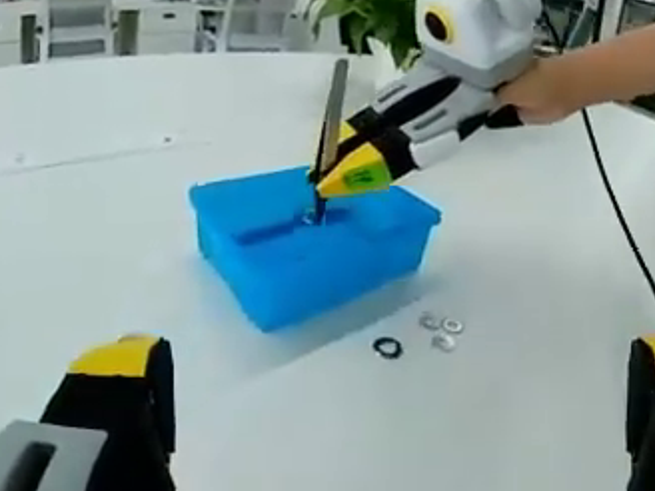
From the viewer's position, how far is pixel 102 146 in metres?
0.463

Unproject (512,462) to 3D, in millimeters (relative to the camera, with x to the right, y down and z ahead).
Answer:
(94, 127, 197)

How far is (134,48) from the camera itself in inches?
92.07

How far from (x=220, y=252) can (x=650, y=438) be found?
26.1 cm

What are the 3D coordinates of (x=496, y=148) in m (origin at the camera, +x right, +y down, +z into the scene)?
(0.278, -0.156, 0.644)

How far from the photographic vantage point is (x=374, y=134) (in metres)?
0.287

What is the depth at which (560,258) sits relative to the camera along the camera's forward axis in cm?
38.0

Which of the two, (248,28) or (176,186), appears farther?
(248,28)

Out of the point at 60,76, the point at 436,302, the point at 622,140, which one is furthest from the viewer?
the point at 622,140

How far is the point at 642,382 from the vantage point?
3.03 inches

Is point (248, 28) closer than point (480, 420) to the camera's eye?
No

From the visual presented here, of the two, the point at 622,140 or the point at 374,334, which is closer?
the point at 374,334

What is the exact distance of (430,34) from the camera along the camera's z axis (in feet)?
0.843

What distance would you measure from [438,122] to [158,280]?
0.751 ft

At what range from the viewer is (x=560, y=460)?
195 millimetres

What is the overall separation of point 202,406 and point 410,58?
621mm

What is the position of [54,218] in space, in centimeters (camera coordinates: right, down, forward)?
(-25.3, -1.0, 33.2)

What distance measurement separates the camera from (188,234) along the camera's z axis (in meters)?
0.352

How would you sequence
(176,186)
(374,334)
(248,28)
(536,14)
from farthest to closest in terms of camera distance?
1. (248,28)
2. (176,186)
3. (374,334)
4. (536,14)

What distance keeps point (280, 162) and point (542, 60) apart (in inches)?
12.74

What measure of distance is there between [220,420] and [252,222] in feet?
0.614

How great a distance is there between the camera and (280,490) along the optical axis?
18.2 cm

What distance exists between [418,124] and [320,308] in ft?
0.469
